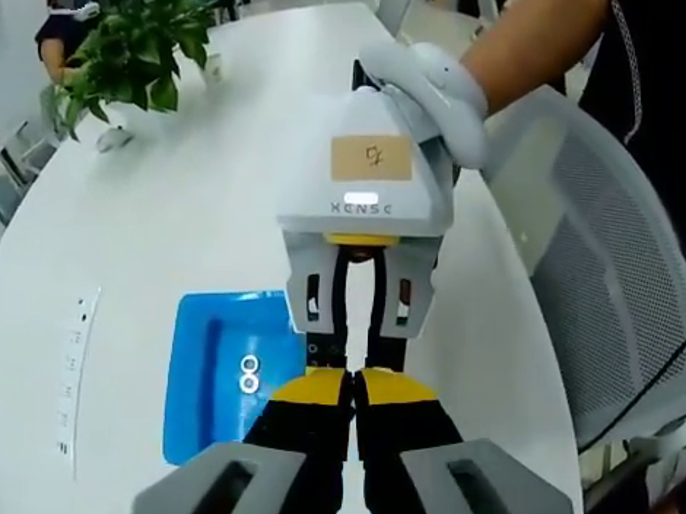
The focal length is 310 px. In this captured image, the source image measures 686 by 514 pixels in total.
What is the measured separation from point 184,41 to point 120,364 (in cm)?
55.5

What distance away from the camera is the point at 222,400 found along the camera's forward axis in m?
0.26

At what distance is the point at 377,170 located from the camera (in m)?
0.09

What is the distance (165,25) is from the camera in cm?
38.3

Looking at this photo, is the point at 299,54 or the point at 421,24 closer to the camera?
the point at 299,54

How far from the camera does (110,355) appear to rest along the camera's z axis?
0.29 meters

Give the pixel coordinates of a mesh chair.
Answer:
(637, 275)

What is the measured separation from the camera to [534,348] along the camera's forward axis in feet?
0.87

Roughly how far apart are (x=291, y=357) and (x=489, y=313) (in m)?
0.21

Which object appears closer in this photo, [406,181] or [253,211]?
[406,181]

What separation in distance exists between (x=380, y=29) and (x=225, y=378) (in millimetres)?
1112

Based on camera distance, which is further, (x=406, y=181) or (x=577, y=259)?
(x=577, y=259)

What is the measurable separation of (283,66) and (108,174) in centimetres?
52.4

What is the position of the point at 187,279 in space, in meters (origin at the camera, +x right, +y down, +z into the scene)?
(-0.193, 0.031, 0.349)

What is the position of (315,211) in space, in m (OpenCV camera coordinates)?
(-0.009, -0.015, 0.097)

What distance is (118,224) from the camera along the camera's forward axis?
0.42 meters

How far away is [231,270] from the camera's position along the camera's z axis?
35.2 centimetres

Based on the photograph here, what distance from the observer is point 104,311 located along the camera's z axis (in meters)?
0.33
